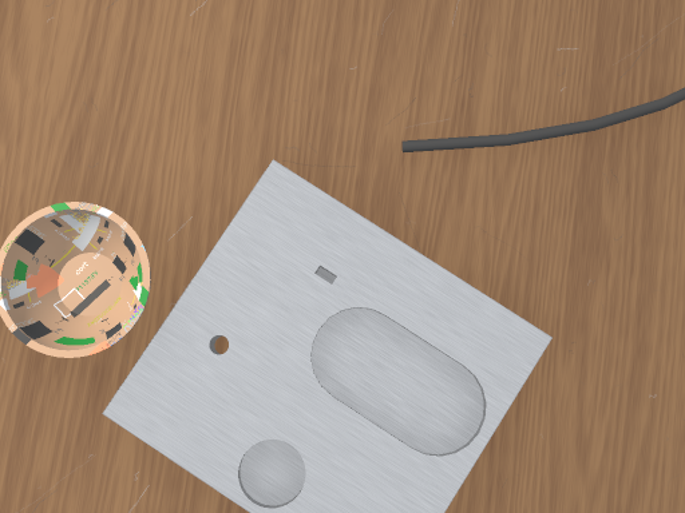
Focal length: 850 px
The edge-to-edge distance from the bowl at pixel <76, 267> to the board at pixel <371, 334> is 0.5 in.
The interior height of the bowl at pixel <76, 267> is 1.3 in.
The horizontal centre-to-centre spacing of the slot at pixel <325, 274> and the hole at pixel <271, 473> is 4.4 in.
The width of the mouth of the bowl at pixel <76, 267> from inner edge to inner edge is 3.0 in.
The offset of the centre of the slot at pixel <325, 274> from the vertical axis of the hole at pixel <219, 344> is 2.7 in.
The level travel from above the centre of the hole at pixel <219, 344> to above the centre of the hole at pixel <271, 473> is 2.9 in.
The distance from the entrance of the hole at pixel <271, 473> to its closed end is 0.3 in.
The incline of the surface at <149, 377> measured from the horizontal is 0°.
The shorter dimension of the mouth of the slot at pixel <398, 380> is 2.1 in.
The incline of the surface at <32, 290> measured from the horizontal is 52°.
